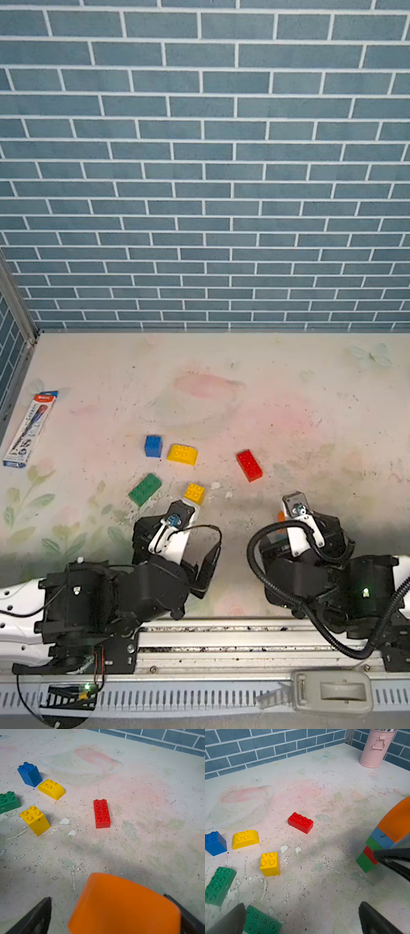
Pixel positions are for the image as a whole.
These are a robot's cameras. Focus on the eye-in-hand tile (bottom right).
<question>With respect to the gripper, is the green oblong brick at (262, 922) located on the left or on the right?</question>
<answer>For alignment with the green oblong brick at (262, 922), the direction of travel is left.</answer>
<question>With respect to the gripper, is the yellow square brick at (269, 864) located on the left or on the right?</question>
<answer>For alignment with the yellow square brick at (269, 864), the direction of travel is left.</answer>
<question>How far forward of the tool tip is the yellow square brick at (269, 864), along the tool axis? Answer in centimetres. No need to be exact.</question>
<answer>Looking down the gripper's axis, the fingertips are behind the yellow square brick at (269, 864) by 11 cm.</answer>
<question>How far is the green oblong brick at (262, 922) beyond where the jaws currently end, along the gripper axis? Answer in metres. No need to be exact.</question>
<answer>The approach depth from the fingertips to the green oblong brick at (262, 922) is about 0.04 m.</answer>
